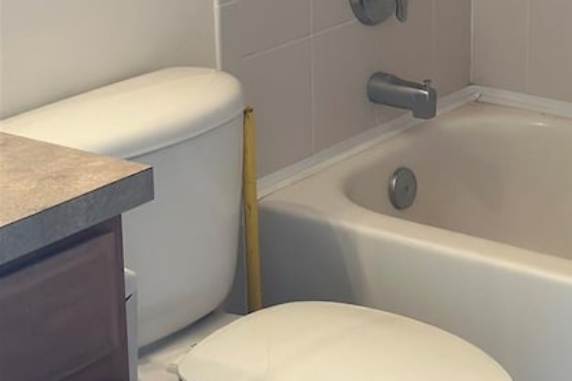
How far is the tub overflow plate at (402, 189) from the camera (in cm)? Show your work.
Opposite edges: (402, 166), (402, 211)
Real size ≈ 8.4 cm
Size in the image = 211 - 166 = 45 px
Focal length ≈ 1430 px
Distance from the camera = focal length × real size / size in the image = 1430 × 8.4 / 45 = 266.9 cm
